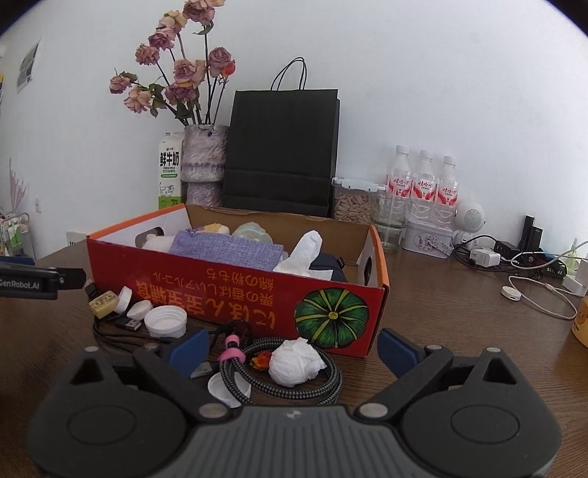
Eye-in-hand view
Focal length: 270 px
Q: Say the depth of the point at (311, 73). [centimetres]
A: 59
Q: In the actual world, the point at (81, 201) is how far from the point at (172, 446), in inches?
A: 52
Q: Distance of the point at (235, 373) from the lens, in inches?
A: 7
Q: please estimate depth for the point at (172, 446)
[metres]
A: 0.04
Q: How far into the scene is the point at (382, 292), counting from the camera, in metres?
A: 0.20
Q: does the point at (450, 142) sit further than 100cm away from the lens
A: no
